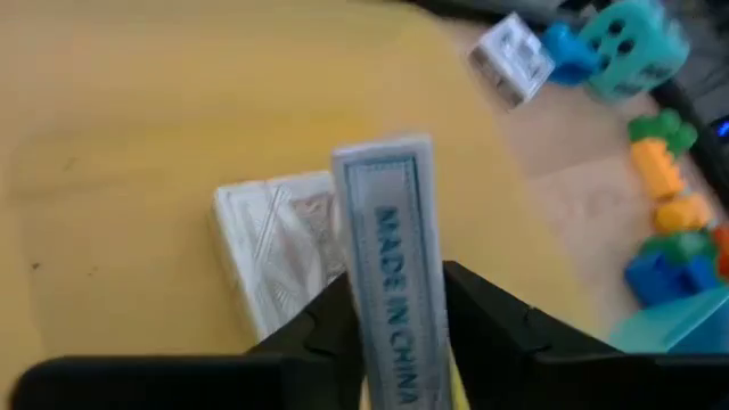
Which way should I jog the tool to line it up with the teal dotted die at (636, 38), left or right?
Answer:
right
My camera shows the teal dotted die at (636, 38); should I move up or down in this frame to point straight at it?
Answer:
up
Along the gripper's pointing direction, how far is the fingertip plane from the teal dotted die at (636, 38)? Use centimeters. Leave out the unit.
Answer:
31.8
